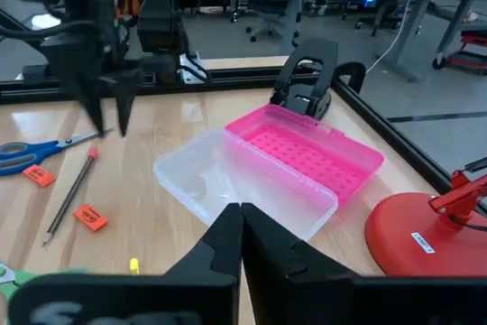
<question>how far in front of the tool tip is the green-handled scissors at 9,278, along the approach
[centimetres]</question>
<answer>13.9</answer>
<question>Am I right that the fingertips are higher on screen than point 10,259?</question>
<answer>yes</answer>
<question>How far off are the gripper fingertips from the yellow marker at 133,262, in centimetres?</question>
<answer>24.0</answer>
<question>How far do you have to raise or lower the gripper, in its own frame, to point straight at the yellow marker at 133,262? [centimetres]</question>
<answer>down: 15.3</answer>
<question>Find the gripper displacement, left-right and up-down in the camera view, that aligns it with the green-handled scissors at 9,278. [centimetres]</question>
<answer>left: 21.7, then down: 15.8</answer>
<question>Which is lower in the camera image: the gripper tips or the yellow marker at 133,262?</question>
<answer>the yellow marker at 133,262</answer>
